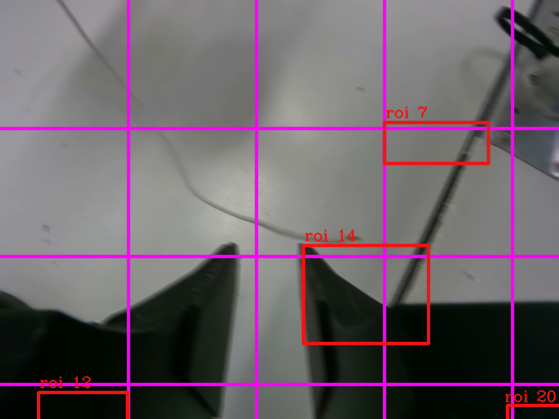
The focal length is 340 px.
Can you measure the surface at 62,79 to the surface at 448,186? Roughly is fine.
around 349 mm
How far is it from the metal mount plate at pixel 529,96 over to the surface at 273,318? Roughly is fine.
around 312 mm
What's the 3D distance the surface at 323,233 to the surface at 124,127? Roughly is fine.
around 189 mm
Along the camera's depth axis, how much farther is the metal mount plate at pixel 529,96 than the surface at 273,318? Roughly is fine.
around 47 mm
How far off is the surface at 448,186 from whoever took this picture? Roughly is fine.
around 311 mm
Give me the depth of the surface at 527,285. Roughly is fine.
around 295 mm
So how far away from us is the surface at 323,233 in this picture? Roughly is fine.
around 288 mm
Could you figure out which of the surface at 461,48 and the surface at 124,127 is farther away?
the surface at 461,48
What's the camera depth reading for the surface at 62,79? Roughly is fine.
around 287 mm
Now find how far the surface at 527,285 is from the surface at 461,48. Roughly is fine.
around 232 mm
